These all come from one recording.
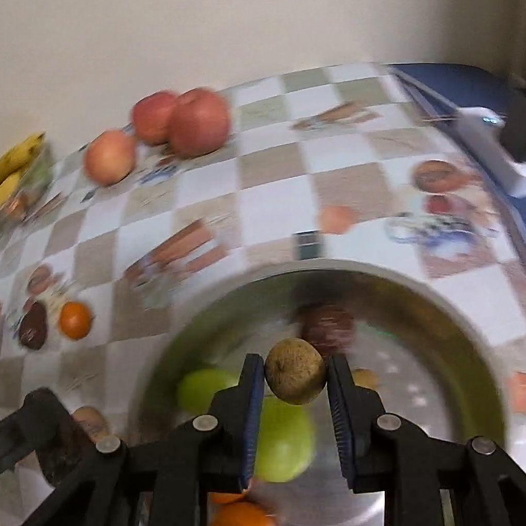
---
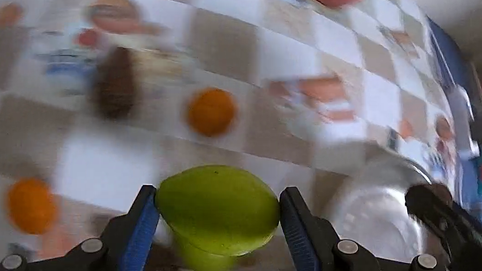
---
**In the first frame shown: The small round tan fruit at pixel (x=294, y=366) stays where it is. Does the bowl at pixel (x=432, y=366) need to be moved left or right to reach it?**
left

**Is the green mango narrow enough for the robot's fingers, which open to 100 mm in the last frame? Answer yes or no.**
yes

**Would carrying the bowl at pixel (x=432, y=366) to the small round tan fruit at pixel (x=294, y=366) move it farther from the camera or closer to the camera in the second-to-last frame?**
closer

